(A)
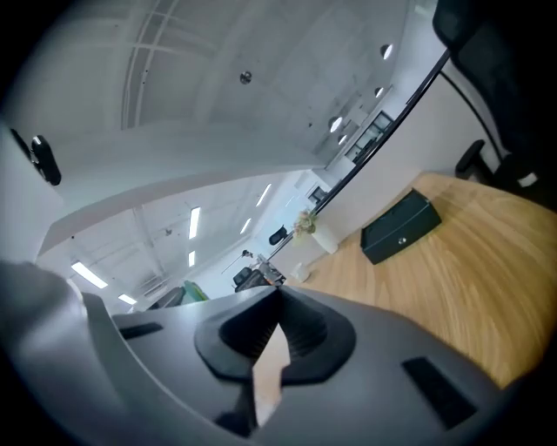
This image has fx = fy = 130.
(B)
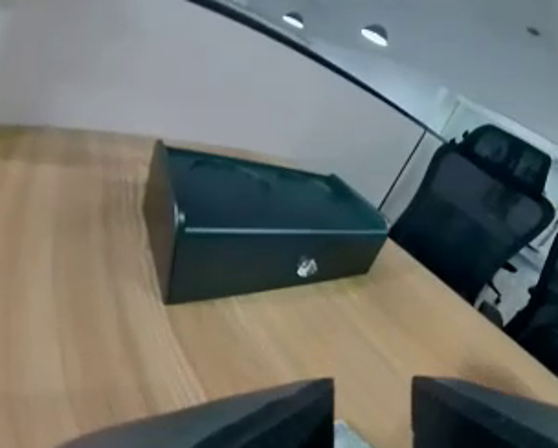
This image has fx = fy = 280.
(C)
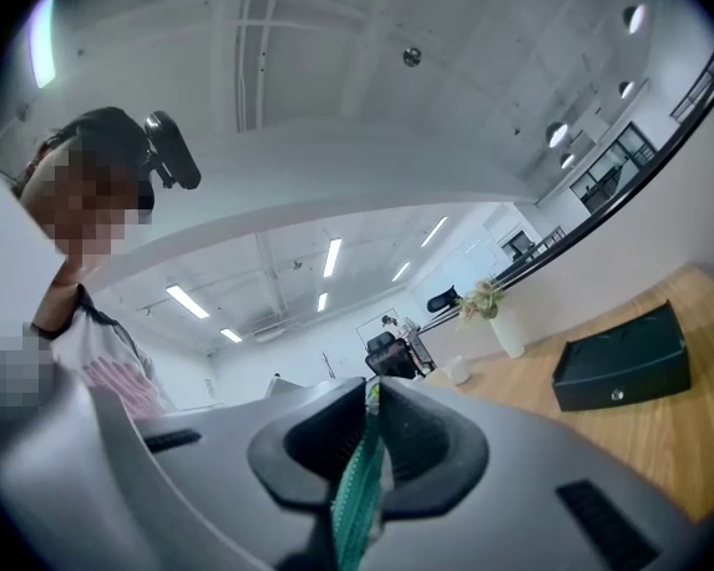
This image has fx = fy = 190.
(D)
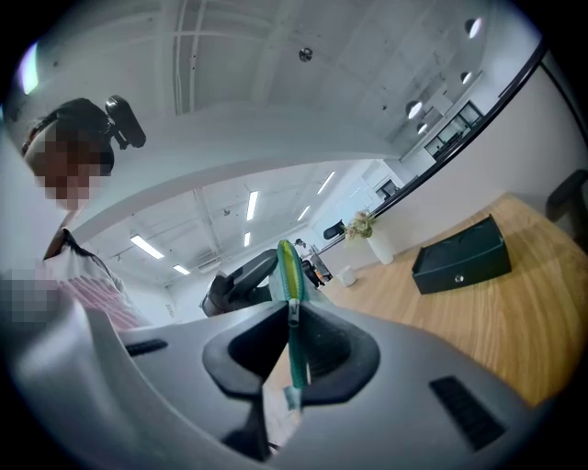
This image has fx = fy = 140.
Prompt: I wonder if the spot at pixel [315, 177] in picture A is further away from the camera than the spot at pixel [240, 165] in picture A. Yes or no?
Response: yes

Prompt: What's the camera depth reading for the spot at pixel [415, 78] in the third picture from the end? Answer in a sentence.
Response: Its depth is about 4.658 m.

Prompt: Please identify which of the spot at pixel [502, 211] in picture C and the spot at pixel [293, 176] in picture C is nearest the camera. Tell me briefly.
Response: The spot at pixel [293, 176] in picture C, I think.

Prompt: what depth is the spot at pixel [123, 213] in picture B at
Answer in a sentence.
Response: The spot at pixel [123, 213] in picture B sits about 0.291 m away.

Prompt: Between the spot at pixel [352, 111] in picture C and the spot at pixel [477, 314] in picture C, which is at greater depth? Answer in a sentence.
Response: It would be the spot at pixel [352, 111] in picture C.

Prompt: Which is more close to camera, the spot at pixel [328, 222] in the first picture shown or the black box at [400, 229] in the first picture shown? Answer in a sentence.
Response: The black box at [400, 229] in the first picture shown is nearer.

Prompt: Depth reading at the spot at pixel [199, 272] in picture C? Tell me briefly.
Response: Roughly 2.757 m from the viewpoint.

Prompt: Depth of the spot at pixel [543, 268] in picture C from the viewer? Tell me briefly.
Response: 0.436 m, roughly.

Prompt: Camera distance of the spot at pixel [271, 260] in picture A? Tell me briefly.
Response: Depth: 1.160 m.

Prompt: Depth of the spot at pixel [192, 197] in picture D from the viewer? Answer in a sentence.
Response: It's 2.556 m away.

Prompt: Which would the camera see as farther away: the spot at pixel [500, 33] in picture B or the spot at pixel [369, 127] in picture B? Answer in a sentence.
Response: The spot at pixel [500, 33] in picture B sits farther back.

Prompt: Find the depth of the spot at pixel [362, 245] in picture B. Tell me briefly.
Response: Depth: 0.299 m.

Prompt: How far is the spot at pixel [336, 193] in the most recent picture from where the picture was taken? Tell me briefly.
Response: 5.359 m or so.

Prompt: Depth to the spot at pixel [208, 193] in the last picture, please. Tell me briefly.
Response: Maybe 2.726 m.

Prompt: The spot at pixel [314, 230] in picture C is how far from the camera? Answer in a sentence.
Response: I'd estimate 3.274 m.

